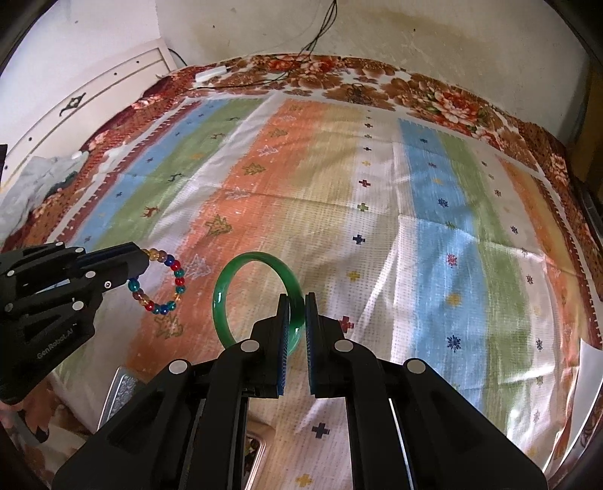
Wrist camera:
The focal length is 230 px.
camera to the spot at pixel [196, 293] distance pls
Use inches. It's about 9.9 inches away.
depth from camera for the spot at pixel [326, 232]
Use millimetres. Around 302 millimetres.
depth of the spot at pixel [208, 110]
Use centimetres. The camera is 55.7 centimetres from the spot at pixel [208, 110].
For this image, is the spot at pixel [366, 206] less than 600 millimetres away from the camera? yes
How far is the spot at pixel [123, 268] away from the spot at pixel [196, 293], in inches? Best guess: 5.6 inches.
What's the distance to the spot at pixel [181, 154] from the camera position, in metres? Estimated at 0.422 metres.
